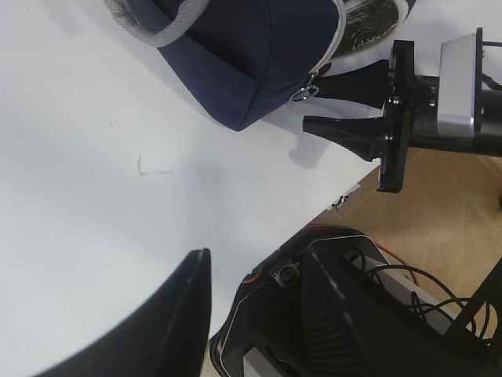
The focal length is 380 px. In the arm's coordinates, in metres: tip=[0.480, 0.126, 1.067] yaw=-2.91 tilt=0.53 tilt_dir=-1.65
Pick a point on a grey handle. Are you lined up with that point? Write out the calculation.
Grey handle: pixel (119, 13)
Where the gripper would land: (206, 243)
Gap right in the image ≈ -0.079 m
Gap up in the image ≈ 0.185 m
Image right, in the arm's axes = (cos(yaw), sin(yaw)) = (cos(-2.91), sin(-2.91)) = (-0.973, -0.230)
Image up, in the arm's axes = (-sin(yaw), cos(yaw)) = (0.230, -0.973)
Move = gap right × image right + gap up × image up = -0.079 × (-0.973, -0.230) + 0.185 × (0.230, -0.973) = (0.119, -0.162) m
Target = tip + move = (0.480, 0.126) + (0.119, -0.162) = (0.599, -0.036) m
Length of the move = √(0.119² + (-0.162)²) = 0.201 m
Lined up (within 0.02 m)? 0.201 ≥ 0.02, so no
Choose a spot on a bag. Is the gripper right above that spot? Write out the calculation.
Bag: pixel (246, 56)
Where the gripper would land: (206, 243)
Gap right in the image ≈ 0.016 m
Gap up in the image ≈ 0.135 m
Image right, in the arm's axes = (cos(yaw), sin(yaw)) = (cos(-2.91), sin(-2.91)) = (-0.973, -0.230)
Image up, in the arm's axes = (-sin(yaw), cos(yaw)) = (0.230, -0.973)
Move = gap right × image right + gap up × image up = 0.016 × (-0.973, -0.230) + 0.135 × (0.230, -0.973) = (0.015, -0.135) m
Target = tip + move = (0.480, 0.126) + (0.015, -0.135) = (0.495, -0.009) m
Length of the move = √(0.015² + (-0.135)²) = 0.136 m
Lined up (within 0.02 m)? 0.136 ≥ 0.02, so no
